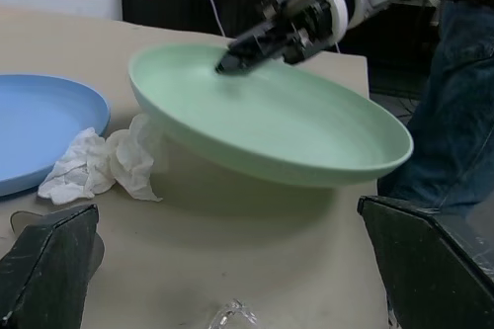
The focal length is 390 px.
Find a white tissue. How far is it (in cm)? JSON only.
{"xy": [94, 163], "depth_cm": 26.1}
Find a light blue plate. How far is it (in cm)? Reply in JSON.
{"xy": [10, 141], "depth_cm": 30.3}
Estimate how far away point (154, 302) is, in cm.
19.2
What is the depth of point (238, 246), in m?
0.23
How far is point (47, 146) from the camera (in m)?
0.30
